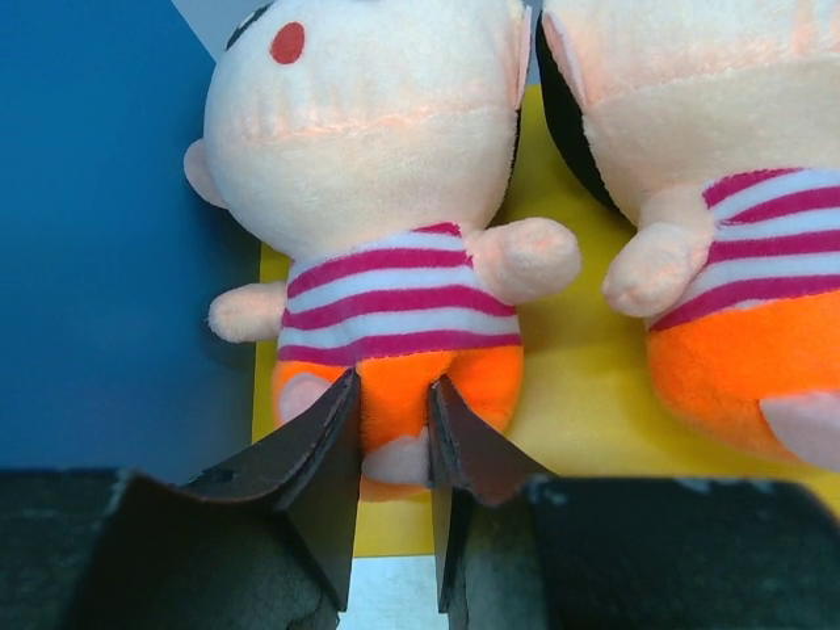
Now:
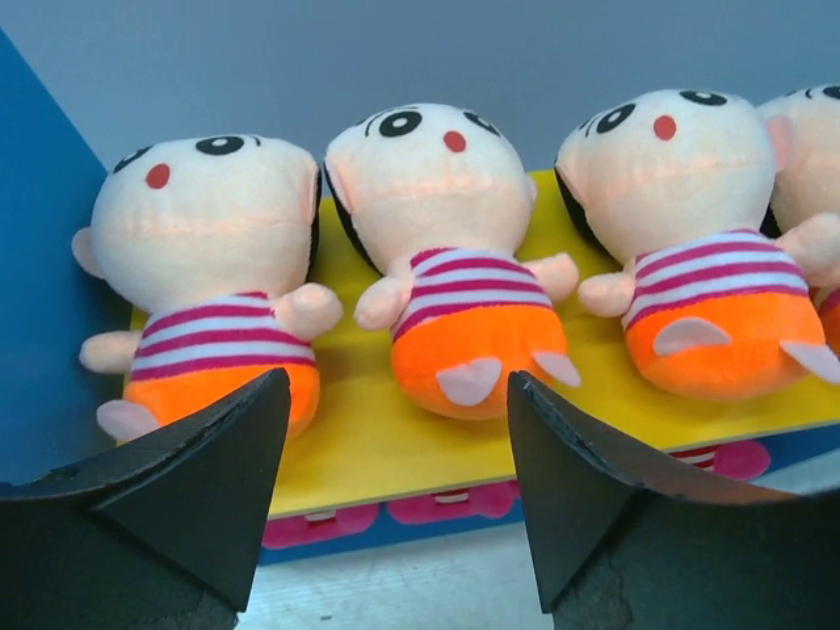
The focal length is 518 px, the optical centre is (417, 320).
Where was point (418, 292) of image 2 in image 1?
[723, 251]
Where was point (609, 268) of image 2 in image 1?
out of view
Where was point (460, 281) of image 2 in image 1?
[815, 234]
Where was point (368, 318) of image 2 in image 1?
[637, 300]
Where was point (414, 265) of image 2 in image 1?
[712, 202]
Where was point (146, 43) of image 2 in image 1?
out of view
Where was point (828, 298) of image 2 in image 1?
out of view
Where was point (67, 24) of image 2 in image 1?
out of view
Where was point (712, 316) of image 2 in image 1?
out of view
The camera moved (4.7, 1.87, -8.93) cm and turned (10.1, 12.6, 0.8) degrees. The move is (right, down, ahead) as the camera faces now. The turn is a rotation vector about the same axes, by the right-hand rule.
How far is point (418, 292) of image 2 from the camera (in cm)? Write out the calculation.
In image 1: (723, 251)
Lens distortion: small
Corrected for the turn = (723, 251) rotated by (-10.1, -12.6, -0.8) degrees = (583, 342)
Shift in x = 583 - 418 = 165 px
Pixels from centre = 583 - 417 = 166 px
Depth = (focal length * move right - pixels from centre * move ahead) / shift = (518 * 4.7 - 166 * (-8.93)) / 165 = (2434.6 - (-1482.38)) / 165 = 3916.98 / 165 = 23.7 cm
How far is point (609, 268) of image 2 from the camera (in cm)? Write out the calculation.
In image 1: out of view, so can't triangulate
Depth by eye: about 31.5 cm
